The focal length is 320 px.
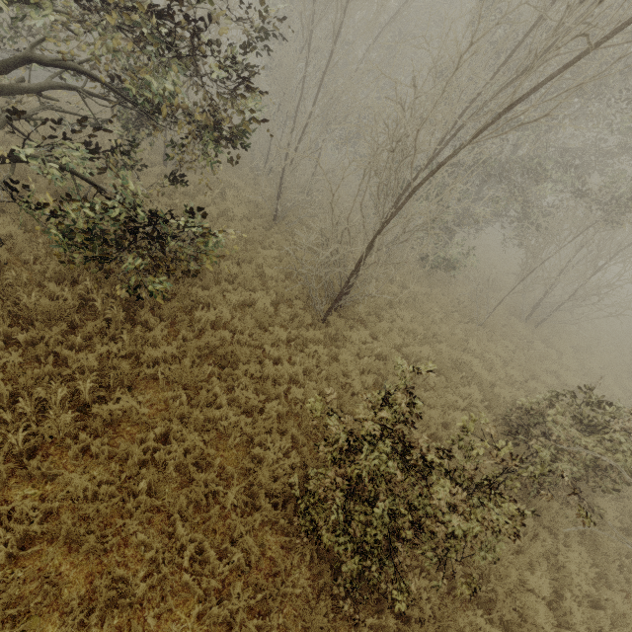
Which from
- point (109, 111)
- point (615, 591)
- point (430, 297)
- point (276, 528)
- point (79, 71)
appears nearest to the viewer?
point (276, 528)

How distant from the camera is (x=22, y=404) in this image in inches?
182

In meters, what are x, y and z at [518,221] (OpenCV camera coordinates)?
(8.60, -4.00, 13.40)

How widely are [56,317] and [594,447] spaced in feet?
36.2

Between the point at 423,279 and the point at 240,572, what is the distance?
12.8 meters

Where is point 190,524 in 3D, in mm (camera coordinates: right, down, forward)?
(-1863, 3090, 4676)

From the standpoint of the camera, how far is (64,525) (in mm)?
3818

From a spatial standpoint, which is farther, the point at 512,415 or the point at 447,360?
the point at 447,360

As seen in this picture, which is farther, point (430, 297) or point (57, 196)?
point (430, 297)

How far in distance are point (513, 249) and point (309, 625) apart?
3074 centimetres

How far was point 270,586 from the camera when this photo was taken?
166 inches

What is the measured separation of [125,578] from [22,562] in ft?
4.03

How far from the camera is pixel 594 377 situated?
43.5ft

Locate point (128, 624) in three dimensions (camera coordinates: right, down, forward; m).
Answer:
(-2.24, 3.70, 3.79)

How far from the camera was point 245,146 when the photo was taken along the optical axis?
6570mm

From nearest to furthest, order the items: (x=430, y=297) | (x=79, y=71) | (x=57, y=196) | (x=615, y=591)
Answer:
(x=79, y=71), (x=615, y=591), (x=57, y=196), (x=430, y=297)

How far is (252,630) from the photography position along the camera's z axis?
3.81 meters

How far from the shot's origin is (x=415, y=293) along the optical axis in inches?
527

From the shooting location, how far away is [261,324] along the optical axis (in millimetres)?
8344

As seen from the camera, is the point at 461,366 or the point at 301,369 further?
the point at 461,366

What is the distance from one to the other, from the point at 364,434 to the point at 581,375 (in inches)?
563

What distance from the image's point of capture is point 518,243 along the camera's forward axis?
1661 cm

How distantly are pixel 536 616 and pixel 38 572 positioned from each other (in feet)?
24.2
